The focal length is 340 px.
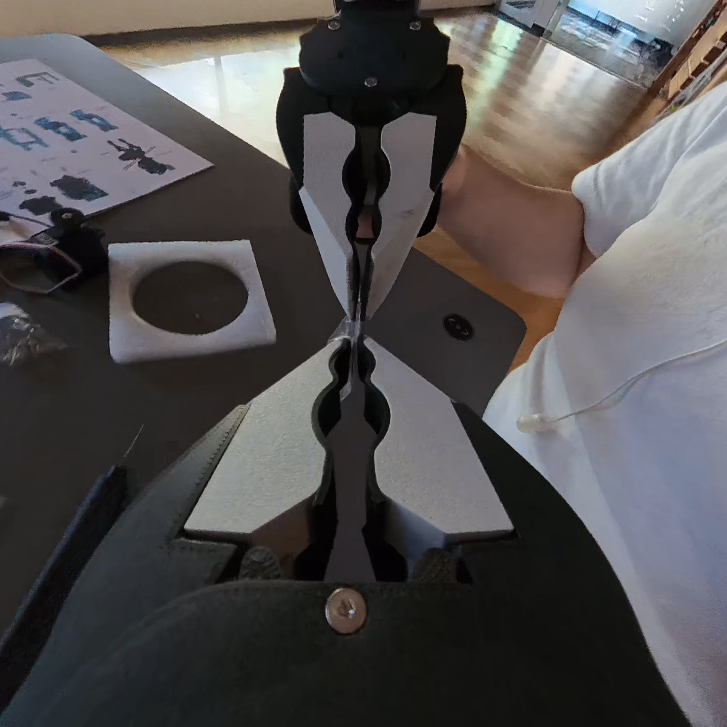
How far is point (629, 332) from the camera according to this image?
21.0 centimetres

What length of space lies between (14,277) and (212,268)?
0.471ft

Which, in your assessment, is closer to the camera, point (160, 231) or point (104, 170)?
point (160, 231)

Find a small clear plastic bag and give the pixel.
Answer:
(344, 331)

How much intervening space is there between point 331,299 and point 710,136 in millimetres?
292

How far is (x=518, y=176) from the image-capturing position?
10.763 feet

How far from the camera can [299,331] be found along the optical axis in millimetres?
304

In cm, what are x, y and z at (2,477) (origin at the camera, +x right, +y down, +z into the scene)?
(-20.8, 6.5, 19.1)

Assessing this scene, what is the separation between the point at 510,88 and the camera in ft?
15.78

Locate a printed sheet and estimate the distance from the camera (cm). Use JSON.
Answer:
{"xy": [58, 139], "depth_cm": 36.2}

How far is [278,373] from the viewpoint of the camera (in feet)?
0.90

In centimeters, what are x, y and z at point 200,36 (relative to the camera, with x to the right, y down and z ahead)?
(-151.5, -302.4, 320.7)

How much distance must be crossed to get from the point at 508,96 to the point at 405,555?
6.00 metres

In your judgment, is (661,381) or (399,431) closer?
(399,431)

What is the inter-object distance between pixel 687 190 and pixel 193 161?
461 millimetres

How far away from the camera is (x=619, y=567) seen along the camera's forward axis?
7.27 inches

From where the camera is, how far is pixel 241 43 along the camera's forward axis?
338.0 cm

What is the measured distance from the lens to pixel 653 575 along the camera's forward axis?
0.15 metres

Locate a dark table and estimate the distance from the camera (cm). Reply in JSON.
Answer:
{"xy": [412, 298], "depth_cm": 36.6}

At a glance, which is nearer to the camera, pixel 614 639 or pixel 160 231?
pixel 614 639
